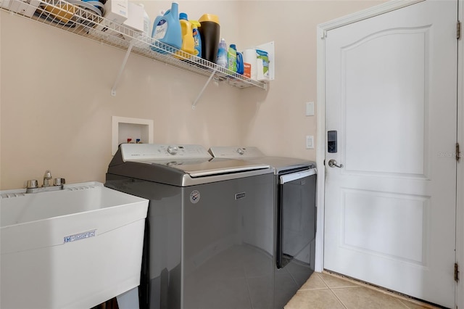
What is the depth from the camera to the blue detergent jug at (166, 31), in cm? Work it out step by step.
Edge pixels: (172, 2), (172, 53)
Physical size across the line of sight ≈ 29.8 cm
Size in the image = 53 − 2 = 51 px
Focal length ≈ 230 px
Depth = focal length × physical size ÷ size in the image = 230 × 29.8 ÷ 51 = 134.4 cm
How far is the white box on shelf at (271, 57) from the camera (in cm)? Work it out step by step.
Edge pixels: (261, 44), (274, 79)
Physical size across the line of sight ≈ 37.1 cm
Size in the image = √((274 − 261)² + (79 − 44)²) = 37 px
Depth = focal length × physical size ÷ size in the image = 230 × 37.1 ÷ 37 = 230.6 cm
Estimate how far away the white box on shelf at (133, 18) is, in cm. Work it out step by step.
Edge pixels: (139, 4), (132, 29)
Physical size across the line of sight ≈ 13.2 cm
Size in the image = √((139 − 132)² + (29 − 4)²) = 26 px
Depth = focal length × physical size ÷ size in the image = 230 × 13.2 ÷ 26 = 116.8 cm
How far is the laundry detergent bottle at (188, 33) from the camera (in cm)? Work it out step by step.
Edge pixels: (186, 13), (188, 54)
Physical size across the line of sight ≈ 26.1 cm
Size in the image = √((188 − 186)² + (54 − 13)²) = 41 px
Depth = focal length × physical size ÷ size in the image = 230 × 26.1 ÷ 41 = 146.4 cm
